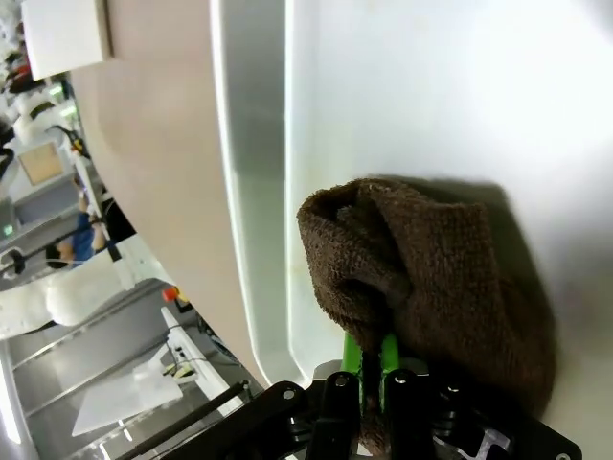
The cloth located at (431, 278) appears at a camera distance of 0.10 meters.
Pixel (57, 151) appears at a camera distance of 2.32 meters.
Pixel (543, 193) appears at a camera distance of 0.08 meters.
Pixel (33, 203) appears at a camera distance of 4.22 meters.
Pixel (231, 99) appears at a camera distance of 0.14 meters.
